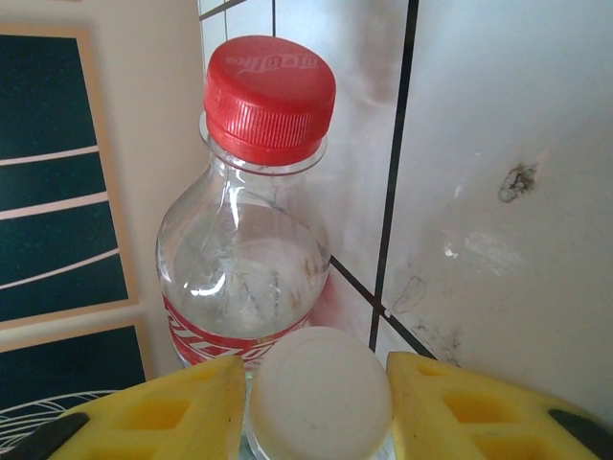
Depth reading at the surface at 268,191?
Roughly 106 millimetres from the viewpoint.
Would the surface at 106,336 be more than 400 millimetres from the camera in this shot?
yes
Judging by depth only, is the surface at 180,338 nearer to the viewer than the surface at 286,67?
no
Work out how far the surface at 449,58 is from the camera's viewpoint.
Close to 78 millimetres.
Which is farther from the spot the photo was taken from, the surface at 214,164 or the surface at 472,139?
The surface at 214,164 is further away.
